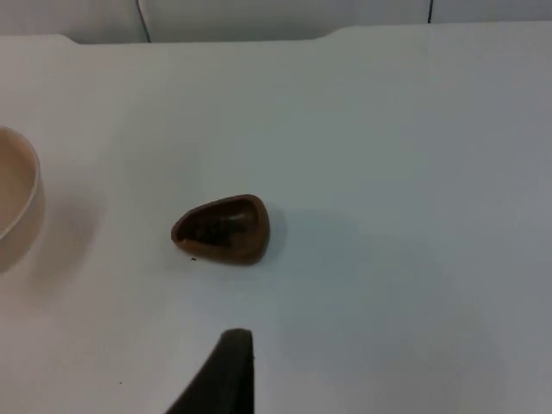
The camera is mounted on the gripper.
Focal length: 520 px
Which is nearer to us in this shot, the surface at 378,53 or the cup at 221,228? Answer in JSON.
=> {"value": "cup at 221,228"}
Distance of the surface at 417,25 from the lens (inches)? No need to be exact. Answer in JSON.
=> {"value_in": 28}
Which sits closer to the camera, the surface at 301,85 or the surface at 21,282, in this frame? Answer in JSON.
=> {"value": "surface at 21,282"}
